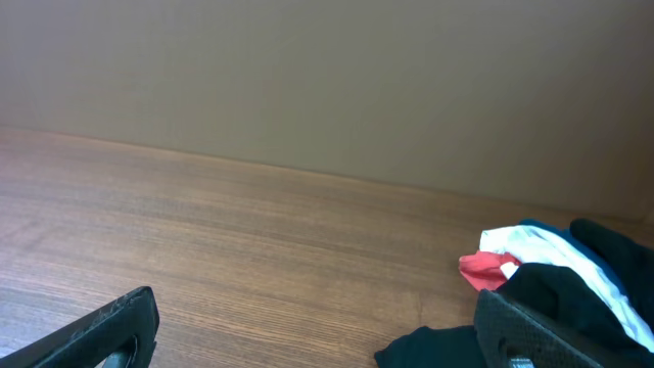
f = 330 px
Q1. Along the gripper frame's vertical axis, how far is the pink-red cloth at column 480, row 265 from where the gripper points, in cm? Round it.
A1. Move the gripper 18 centimeters down.

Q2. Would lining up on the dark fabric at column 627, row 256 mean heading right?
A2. yes

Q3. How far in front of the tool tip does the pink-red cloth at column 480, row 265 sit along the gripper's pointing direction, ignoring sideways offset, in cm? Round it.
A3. I'd say 25 centimeters.

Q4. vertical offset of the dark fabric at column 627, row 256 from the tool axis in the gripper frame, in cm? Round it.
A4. Shift 12 centimeters down.

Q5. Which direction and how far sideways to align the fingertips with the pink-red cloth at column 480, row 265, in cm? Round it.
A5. Roughly 19 centimeters right.

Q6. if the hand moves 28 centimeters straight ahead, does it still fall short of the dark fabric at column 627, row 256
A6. no

